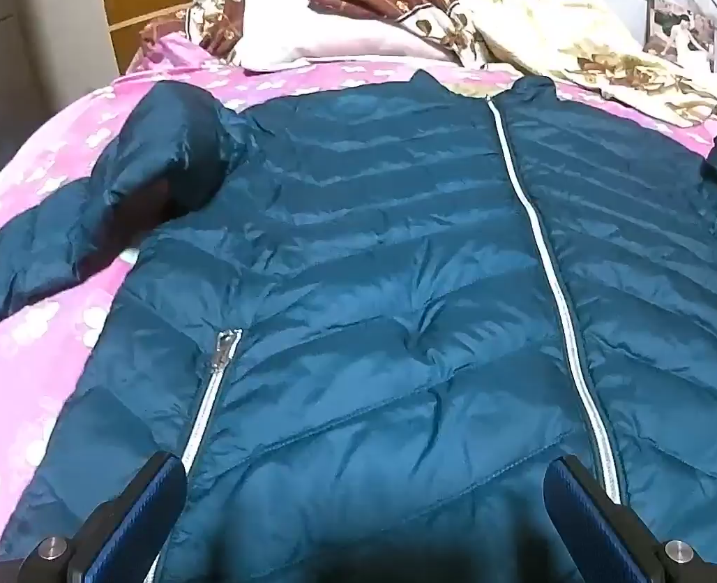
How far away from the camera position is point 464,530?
12.8 centimetres

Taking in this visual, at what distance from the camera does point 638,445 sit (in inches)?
5.69

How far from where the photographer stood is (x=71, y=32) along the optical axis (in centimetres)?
105.9

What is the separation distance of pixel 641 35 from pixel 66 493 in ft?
4.743

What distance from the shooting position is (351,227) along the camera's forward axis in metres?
0.270

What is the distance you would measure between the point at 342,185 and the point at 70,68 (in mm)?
1541

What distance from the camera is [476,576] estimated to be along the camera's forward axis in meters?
0.116

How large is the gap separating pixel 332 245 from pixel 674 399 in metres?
0.207

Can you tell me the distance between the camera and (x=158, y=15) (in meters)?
1.024

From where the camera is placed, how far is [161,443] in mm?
169

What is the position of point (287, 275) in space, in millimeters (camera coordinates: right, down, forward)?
(-40, -9, 241)

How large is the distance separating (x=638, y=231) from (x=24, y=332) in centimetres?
45.7

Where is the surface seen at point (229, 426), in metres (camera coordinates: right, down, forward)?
(-0.056, 0.057, 0.173)

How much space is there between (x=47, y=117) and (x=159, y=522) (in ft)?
6.094

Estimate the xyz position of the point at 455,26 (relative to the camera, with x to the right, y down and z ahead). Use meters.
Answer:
(0.176, -0.505, 0.690)

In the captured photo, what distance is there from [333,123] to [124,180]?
0.217 meters

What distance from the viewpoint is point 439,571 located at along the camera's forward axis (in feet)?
0.392

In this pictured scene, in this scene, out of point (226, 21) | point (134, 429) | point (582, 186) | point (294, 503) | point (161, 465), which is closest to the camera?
point (161, 465)

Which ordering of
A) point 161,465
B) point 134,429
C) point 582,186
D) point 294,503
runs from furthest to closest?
point 582,186 > point 134,429 > point 294,503 > point 161,465

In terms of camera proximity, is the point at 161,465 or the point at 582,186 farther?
the point at 582,186

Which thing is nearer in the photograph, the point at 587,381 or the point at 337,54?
the point at 587,381

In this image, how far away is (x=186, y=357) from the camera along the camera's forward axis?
0.204m

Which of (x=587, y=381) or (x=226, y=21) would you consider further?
(x=226, y=21)
